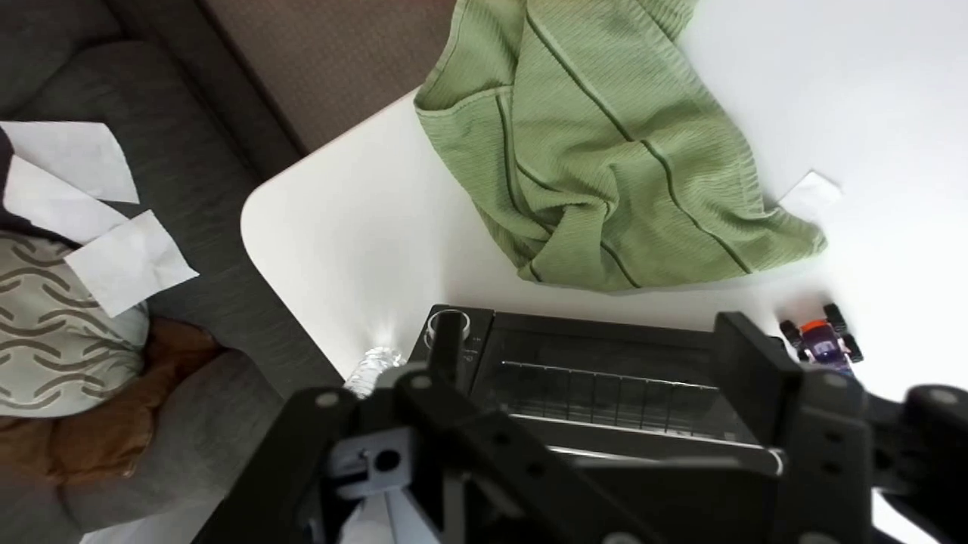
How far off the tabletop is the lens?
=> 51.1 cm
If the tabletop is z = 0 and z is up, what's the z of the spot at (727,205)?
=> 3.1 cm
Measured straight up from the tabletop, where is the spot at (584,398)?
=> 10.7 cm
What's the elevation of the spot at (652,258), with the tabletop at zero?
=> 2.1 cm
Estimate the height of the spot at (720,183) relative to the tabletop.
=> 3.2 cm
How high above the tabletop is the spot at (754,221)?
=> 2.0 cm
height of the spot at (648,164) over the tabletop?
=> 2.6 cm
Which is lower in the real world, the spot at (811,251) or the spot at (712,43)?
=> the spot at (712,43)
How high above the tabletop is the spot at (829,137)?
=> 0.0 cm
